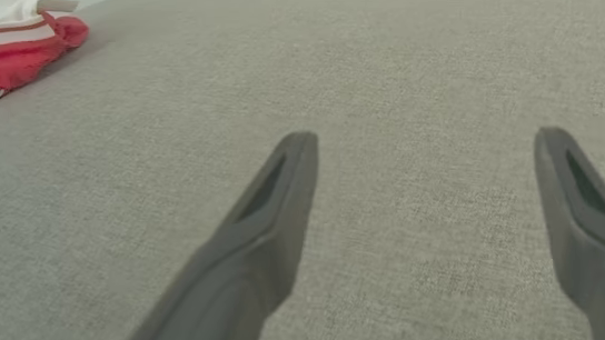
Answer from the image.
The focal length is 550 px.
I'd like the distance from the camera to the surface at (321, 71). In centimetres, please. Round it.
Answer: It's 35 cm away.
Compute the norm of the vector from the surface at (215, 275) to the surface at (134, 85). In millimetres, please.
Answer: It's about 351 mm.
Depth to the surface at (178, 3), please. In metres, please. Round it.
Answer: Looks like 0.56 m.
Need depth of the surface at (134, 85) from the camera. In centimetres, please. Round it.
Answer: Maybe 41 cm.
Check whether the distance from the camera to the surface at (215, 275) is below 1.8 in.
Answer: nope
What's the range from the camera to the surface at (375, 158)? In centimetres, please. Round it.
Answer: 26 cm from the camera.
